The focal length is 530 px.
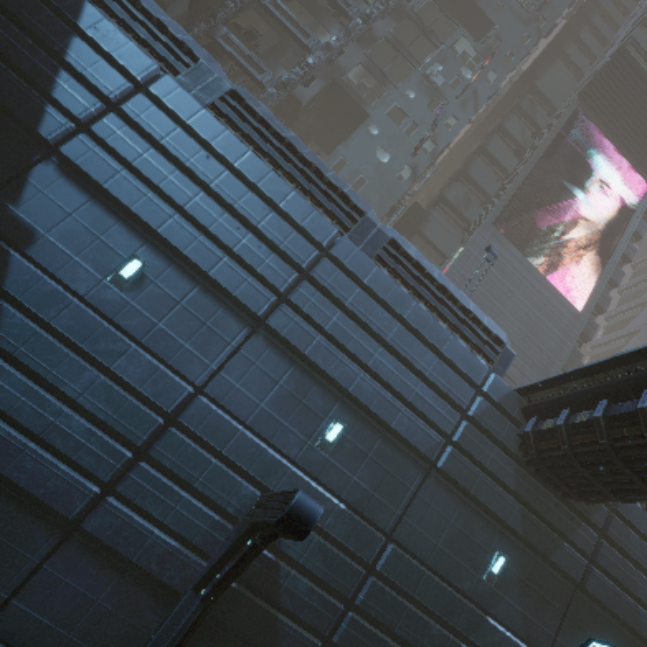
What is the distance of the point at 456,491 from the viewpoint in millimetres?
14041

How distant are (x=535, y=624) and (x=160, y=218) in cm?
1471

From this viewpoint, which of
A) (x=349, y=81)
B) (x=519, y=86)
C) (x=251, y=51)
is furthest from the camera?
(x=519, y=86)

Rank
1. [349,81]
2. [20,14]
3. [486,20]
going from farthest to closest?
[486,20] → [349,81] → [20,14]

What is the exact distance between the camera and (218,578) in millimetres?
10561

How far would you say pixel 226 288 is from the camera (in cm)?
1376

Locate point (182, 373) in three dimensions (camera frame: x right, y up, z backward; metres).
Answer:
(-3.20, -1.25, -12.97)

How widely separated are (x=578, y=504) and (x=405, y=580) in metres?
6.30

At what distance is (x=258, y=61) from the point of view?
29.9m

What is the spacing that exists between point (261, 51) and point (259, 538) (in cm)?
2973

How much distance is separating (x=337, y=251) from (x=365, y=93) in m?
22.7

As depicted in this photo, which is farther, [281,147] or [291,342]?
[281,147]

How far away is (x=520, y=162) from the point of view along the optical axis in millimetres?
37840

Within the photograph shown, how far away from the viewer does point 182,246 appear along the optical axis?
13766 millimetres

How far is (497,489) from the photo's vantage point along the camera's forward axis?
14.2 meters

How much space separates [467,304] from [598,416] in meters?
6.01

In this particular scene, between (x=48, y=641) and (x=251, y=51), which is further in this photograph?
(x=251, y=51)

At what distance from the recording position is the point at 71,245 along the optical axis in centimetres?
1322

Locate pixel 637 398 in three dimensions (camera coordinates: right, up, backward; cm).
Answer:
(749, -177, -1148)

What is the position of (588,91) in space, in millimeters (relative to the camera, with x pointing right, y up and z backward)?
(19521, 16845, -38234)

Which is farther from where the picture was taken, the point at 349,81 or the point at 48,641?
the point at 349,81

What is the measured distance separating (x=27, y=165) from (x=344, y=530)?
437 inches

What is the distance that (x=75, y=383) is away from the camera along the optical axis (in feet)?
39.5
